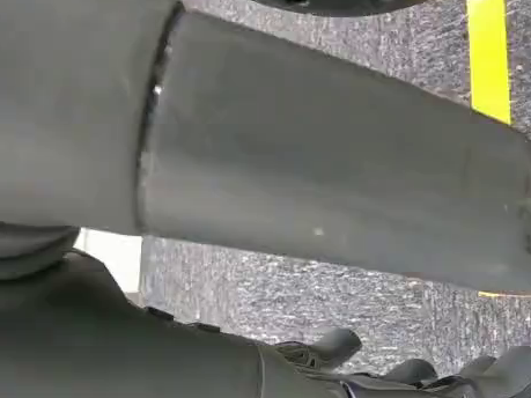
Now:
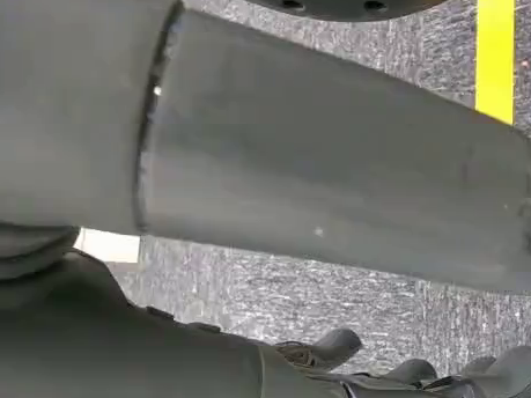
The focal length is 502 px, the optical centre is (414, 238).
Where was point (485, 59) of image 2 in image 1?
[479, 66]
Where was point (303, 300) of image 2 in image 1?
[309, 318]
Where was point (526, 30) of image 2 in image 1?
[519, 34]
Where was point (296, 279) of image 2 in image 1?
[301, 298]
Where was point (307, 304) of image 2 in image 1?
[313, 323]
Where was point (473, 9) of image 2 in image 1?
[464, 18]
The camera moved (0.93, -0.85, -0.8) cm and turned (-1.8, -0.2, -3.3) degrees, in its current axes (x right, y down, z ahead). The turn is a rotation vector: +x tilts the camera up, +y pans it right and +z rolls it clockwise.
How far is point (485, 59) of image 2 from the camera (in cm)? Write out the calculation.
In image 1: (479, 66)
Lens distortion: small
With the camera's turn undone = (479, 66) rotated by (1.8, 0.2, 3.3) degrees = (492, 52)
Disparity in x = 492 - 485 = 7 px, too small to triangulate
Estimated depth ≈ 77.8 cm
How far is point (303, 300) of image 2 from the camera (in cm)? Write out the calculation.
In image 1: (309, 318)
Lens distortion: small
With the camera's turn undone = (309, 318) rotated by (1.8, 0.2, 3.3) degrees = (307, 296)
Disparity in x = 307 - 303 = 4 px, too small to triangulate
Estimated depth ≈ 98.3 cm
